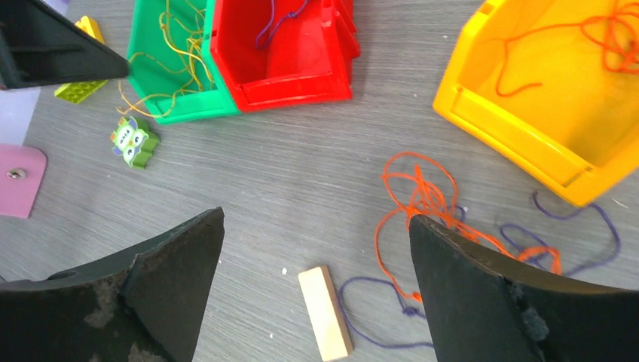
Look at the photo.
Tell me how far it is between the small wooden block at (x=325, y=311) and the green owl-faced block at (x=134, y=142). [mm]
Approx. 323 millimetres
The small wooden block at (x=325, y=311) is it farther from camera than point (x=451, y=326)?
Yes
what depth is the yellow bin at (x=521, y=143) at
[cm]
Approx. 21.4 centimetres
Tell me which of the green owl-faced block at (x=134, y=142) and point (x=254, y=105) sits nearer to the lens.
Point (x=254, y=105)
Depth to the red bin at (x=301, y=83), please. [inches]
Approx. 11.5 inches
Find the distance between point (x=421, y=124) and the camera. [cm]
Approx. 28.3 centimetres
